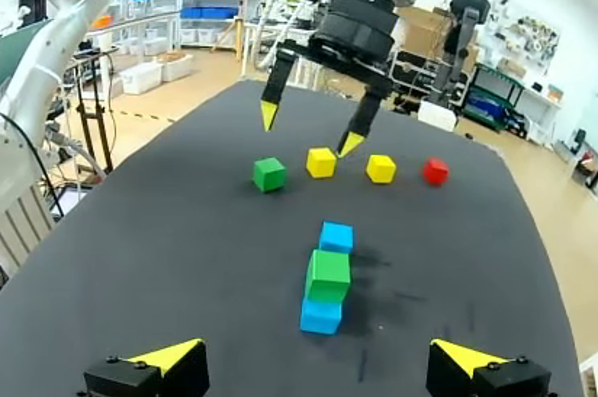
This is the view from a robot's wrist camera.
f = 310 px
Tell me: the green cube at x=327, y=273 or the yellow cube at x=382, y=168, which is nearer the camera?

the green cube

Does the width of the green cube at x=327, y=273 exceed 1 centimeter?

yes

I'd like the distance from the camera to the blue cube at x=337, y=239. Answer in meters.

0.305 meters

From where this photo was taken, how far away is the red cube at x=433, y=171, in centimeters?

46.9 centimeters

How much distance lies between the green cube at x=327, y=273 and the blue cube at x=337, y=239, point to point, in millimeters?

76 millimeters

